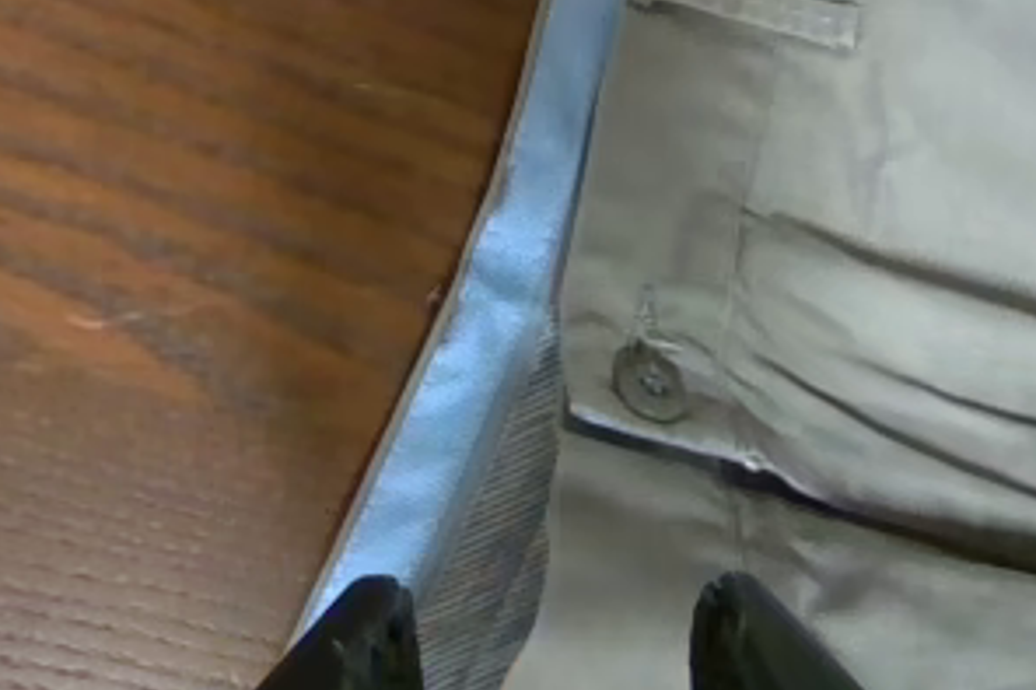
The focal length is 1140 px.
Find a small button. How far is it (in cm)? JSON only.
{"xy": [645, 376], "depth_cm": 23.2}
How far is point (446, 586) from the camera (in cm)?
21.5
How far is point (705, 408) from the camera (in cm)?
23.3
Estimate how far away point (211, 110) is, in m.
0.22
